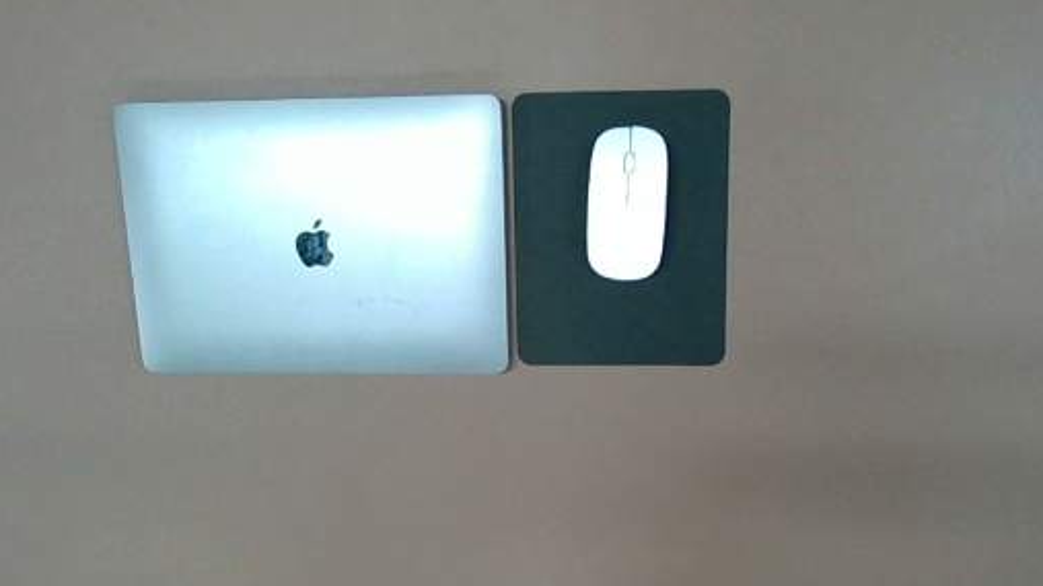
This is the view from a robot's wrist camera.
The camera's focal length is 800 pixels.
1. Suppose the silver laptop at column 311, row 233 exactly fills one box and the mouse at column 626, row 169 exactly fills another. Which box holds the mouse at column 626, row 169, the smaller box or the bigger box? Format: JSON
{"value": "the smaller box"}
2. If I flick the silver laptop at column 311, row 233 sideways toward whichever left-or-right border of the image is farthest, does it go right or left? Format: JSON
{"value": "right"}
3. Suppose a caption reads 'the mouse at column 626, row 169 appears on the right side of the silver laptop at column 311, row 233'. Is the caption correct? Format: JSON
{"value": "yes"}
